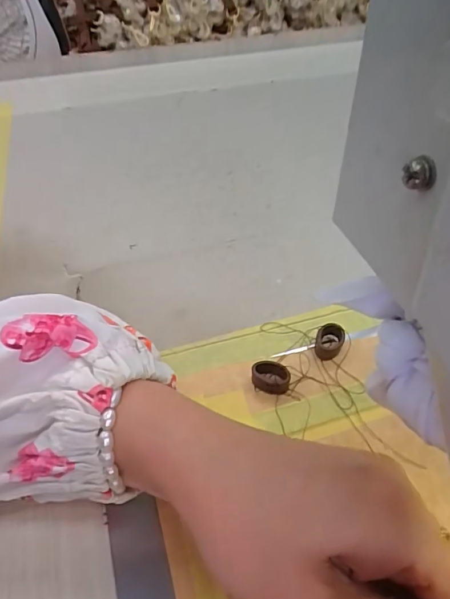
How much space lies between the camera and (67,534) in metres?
0.201

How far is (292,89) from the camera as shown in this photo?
58.0cm

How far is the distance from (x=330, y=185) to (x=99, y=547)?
2.069 feet

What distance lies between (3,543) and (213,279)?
18.5 cm

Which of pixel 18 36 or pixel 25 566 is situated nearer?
pixel 25 566

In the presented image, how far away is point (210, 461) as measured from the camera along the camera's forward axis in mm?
151

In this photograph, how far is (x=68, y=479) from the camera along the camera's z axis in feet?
0.562

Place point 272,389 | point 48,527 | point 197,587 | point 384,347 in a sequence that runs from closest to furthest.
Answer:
1. point 384,347
2. point 197,587
3. point 48,527
4. point 272,389

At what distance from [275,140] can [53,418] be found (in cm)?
51.0

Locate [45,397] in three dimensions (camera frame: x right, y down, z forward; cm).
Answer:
(-6.5, 3.5, 16.5)

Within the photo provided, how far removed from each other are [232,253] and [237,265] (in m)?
0.013

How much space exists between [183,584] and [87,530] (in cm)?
5.0

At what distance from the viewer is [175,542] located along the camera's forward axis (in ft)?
0.620

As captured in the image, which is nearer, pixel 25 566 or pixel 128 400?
pixel 128 400

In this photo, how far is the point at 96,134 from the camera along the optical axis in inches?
20.88

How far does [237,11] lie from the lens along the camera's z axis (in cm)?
85.0

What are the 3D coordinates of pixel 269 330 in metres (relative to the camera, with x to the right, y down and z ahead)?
(0.027, 0.018, 0.273)

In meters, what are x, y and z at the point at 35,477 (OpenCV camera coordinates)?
(-0.071, 0.067, 0.169)

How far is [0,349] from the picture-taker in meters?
0.164

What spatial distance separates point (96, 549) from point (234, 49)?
655mm

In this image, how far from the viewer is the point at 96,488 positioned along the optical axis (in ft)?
0.569

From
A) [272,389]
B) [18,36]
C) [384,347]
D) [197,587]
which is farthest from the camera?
[18,36]

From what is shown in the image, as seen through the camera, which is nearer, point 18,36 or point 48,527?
point 48,527
